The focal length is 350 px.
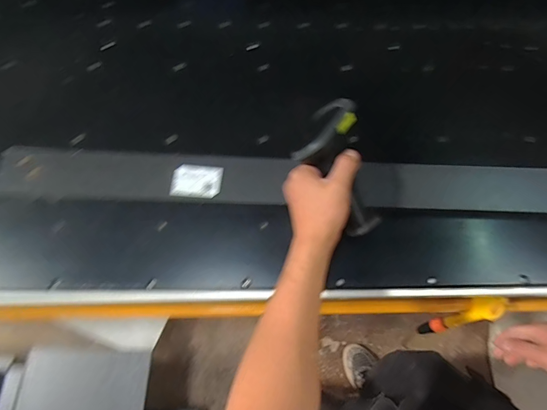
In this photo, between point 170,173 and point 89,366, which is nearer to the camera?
point 170,173

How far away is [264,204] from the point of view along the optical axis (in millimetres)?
488

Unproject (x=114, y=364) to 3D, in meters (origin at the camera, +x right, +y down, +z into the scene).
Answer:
(-0.442, 0.444, 0.988)

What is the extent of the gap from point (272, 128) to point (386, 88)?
0.698 feet

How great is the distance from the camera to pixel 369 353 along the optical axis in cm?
126.7

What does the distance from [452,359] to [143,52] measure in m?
1.412

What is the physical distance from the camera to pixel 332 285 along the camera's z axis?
467mm

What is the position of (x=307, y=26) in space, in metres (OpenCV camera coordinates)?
(0.063, -0.326, 0.634)

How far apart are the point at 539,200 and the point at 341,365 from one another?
3.356 ft

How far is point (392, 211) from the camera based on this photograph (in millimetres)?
478

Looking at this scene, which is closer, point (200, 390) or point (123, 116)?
point (123, 116)

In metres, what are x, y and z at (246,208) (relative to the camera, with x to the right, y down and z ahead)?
(-0.037, 0.004, 0.495)

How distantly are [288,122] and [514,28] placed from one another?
50.4 centimetres

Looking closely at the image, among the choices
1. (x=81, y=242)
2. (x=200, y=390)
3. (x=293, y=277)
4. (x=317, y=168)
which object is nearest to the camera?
(x=293, y=277)

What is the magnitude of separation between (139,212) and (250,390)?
0.968 ft

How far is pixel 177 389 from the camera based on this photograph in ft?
4.156

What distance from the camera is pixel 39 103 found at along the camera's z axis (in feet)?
1.912

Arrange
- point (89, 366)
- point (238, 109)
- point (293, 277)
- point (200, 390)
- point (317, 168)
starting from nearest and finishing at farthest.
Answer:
point (293, 277), point (317, 168), point (238, 109), point (89, 366), point (200, 390)

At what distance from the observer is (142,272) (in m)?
0.480

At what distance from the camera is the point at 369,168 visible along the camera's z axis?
1.651 feet

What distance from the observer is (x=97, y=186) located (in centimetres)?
49.7

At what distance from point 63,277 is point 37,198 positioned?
12.2 cm

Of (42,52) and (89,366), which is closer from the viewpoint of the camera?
(42,52)
